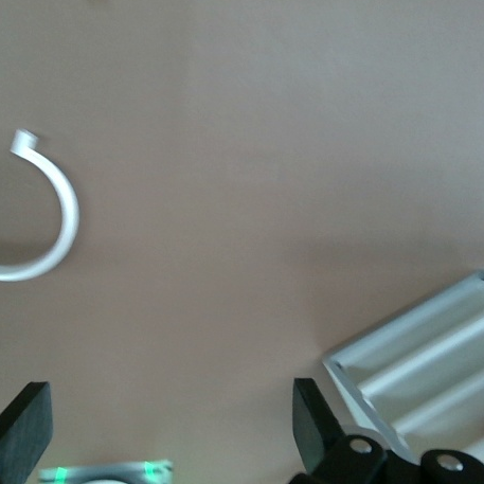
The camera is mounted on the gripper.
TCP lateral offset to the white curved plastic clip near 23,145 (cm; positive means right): -18.8
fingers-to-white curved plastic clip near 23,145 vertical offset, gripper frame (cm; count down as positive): -13.5
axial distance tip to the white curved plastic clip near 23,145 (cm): 30.7
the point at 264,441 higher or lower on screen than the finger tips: lower
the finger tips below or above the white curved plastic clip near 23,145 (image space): below
